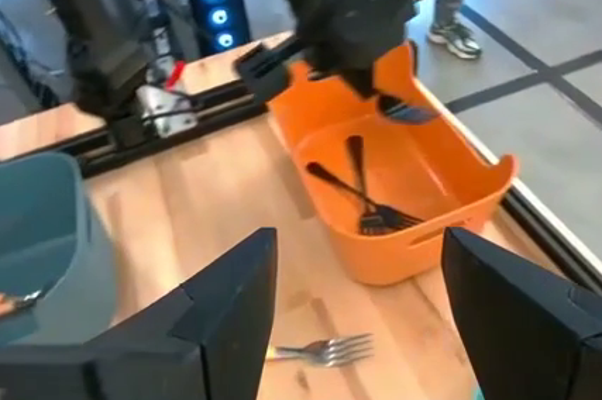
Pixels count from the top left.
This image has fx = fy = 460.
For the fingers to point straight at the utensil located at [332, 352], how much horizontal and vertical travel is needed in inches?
Roughly 0.2 in to the left and 9.9 in down.

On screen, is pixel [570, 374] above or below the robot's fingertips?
In the image, pixel [570, 374] is below the robot's fingertips.

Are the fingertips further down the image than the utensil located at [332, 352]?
No.

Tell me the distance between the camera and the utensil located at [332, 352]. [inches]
I'd estimate 16.8 in.

